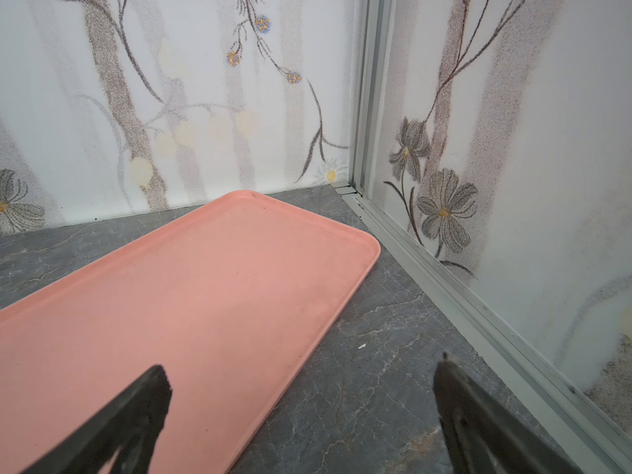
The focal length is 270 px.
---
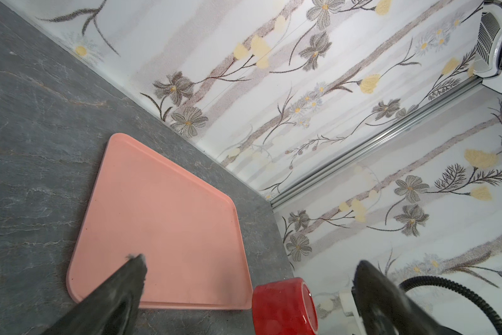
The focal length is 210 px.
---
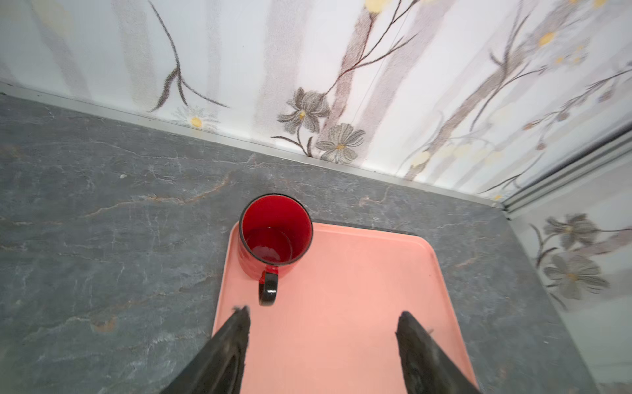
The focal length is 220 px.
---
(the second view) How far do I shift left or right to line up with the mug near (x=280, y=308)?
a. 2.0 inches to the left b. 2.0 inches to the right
b.
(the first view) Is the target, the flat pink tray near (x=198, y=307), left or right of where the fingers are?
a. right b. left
b.
